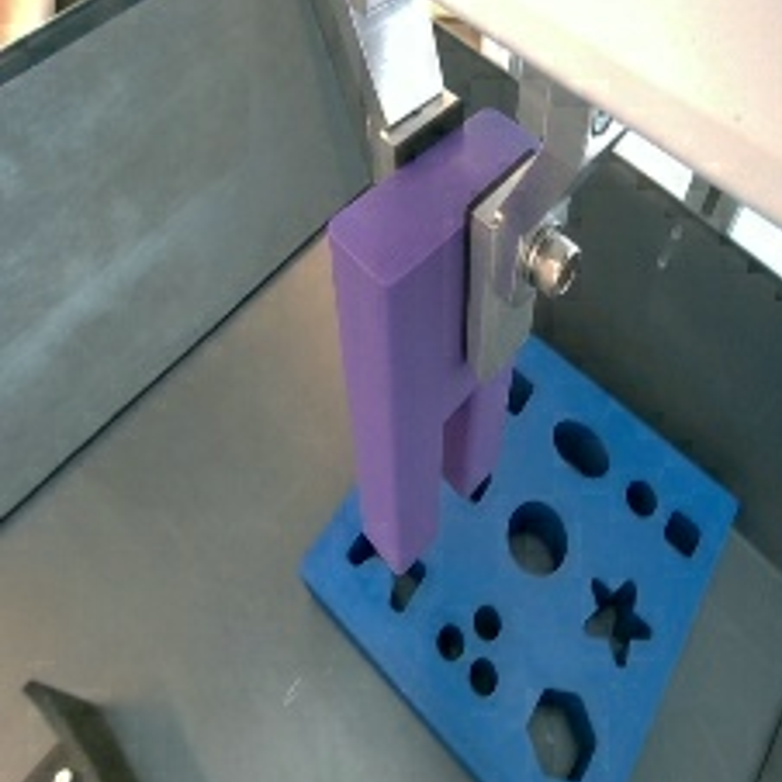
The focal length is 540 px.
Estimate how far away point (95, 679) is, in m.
0.393
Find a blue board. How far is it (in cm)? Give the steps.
Pixel: (544, 624)
Edge pixels: (423, 719), (700, 473)
Apparent size = sqrt((700 - 423)^2 + (719 - 473)^2) = 370 px
Physical size: about 24.2 cm
Distance = focal length * physical size / apparent size = 540 * 24.2 / 370 = 35.3 cm
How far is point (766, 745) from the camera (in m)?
0.380
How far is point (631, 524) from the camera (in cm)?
38.8
